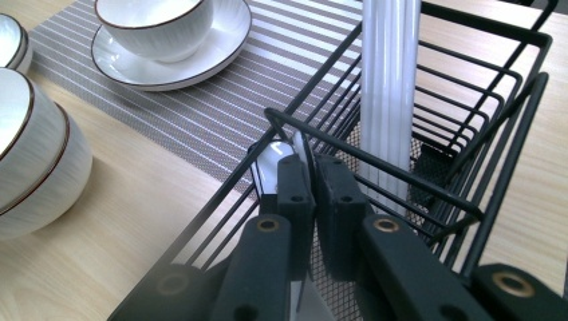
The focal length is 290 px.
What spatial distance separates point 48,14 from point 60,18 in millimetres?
27

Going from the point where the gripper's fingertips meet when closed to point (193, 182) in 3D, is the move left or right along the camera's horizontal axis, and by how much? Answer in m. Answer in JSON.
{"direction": "left", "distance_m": 0.089}

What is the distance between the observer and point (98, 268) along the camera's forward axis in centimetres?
22.6

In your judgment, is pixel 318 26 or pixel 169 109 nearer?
pixel 169 109

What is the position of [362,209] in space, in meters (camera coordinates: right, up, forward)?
(0.020, -0.013, 0.075)

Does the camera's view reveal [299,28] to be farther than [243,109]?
Yes

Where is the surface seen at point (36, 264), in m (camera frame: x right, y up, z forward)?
(-0.197, -0.084, 0.231)

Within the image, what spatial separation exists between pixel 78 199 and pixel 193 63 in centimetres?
18.3

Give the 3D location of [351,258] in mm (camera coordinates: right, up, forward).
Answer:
(19, -27, 79)

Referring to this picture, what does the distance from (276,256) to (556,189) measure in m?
0.283

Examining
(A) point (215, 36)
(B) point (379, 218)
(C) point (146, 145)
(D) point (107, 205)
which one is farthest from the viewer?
(A) point (215, 36)

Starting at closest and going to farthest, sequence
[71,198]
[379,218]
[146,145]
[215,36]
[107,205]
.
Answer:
1. [379,218]
2. [71,198]
3. [107,205]
4. [146,145]
5. [215,36]

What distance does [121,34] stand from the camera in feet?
0.879

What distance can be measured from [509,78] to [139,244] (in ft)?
1.273

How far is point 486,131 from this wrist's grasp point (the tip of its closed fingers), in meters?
0.094

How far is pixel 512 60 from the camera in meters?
0.154

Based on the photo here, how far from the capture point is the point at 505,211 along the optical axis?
0.227m

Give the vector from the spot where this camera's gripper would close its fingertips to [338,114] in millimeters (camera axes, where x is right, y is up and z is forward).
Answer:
(41, 48, 153)

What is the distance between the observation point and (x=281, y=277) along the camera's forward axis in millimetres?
54

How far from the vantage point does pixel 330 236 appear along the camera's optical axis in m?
0.079

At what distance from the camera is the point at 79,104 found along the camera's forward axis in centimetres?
32.1

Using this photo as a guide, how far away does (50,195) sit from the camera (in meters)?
0.203

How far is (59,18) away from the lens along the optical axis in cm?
41.4

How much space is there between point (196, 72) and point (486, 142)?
11.13 inches

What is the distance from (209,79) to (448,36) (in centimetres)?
28.1

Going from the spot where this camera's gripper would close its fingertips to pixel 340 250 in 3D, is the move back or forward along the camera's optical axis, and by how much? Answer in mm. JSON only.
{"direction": "back", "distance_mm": 34}

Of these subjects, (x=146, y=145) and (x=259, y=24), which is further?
(x=259, y=24)
